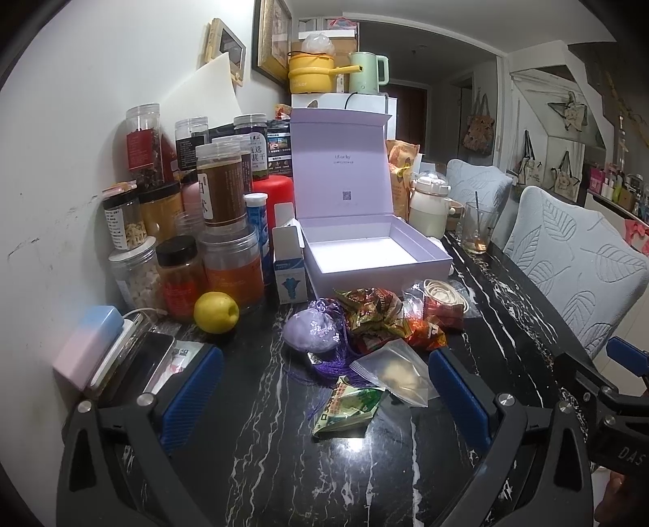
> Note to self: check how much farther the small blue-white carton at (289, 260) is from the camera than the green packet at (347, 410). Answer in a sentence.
The small blue-white carton at (289, 260) is 12.1 cm farther back.
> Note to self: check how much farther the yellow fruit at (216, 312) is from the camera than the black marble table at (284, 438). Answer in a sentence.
The yellow fruit at (216, 312) is 8.6 cm farther back.
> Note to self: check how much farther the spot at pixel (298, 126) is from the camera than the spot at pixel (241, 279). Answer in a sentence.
The spot at pixel (298, 126) is 16.2 cm farther back.
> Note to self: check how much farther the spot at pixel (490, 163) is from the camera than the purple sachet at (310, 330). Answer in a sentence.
The spot at pixel (490, 163) is 145.5 cm farther back.
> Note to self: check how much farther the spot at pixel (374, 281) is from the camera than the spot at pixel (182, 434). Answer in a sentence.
The spot at pixel (374, 281) is 28.5 cm farther back.
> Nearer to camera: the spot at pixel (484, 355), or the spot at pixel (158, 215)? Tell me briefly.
the spot at pixel (484, 355)
